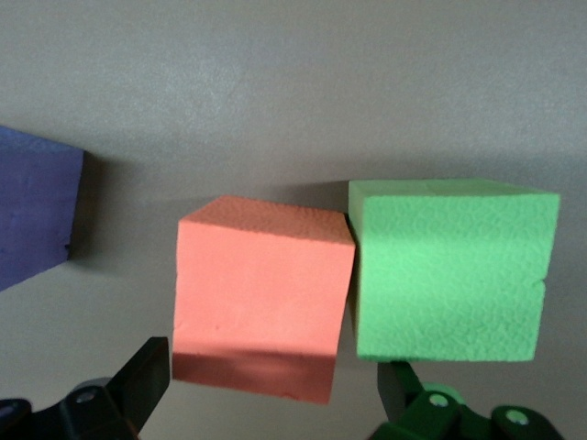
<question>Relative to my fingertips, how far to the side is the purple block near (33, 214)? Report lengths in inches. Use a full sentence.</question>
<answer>To be in line with the purple block near (33, 214), the fingertips should slide 4.1 in left.</answer>
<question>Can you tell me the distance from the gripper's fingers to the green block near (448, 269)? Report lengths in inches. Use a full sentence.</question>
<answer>The straight-line distance between the gripper tips and the green block near (448, 269) is 3.6 in.</answer>
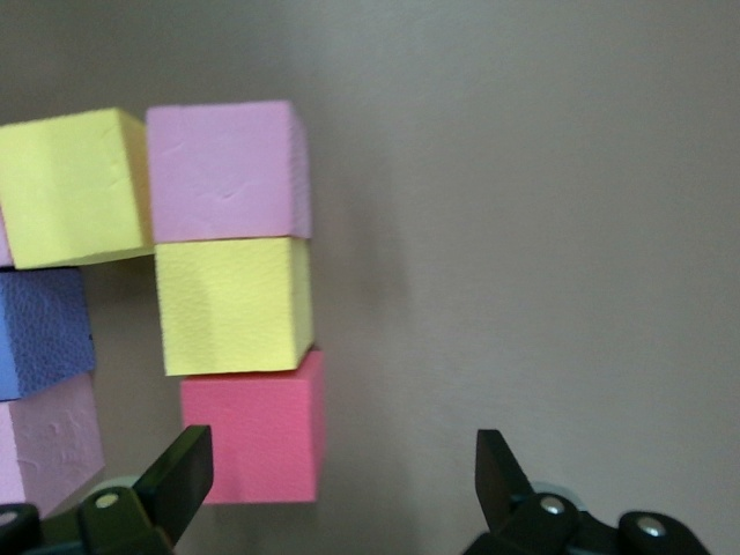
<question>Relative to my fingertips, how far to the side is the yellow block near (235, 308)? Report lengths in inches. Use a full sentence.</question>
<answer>To be in line with the yellow block near (235, 308), the fingertips should slide 2.0 in left.</answer>
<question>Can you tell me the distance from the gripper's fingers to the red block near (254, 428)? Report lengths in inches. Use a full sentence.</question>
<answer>The straight-line distance between the gripper tips and the red block near (254, 428) is 2.3 in.</answer>
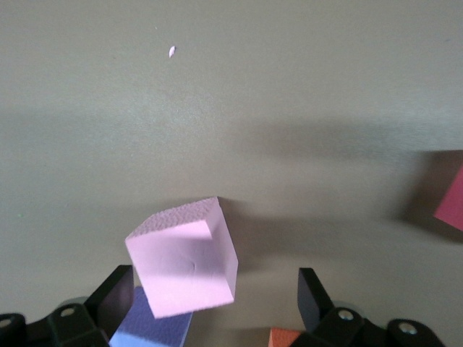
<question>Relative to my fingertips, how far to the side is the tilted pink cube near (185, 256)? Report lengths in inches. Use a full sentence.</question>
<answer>To be in line with the tilted pink cube near (185, 256), the fingertips should slide 0.9 in left.</answer>
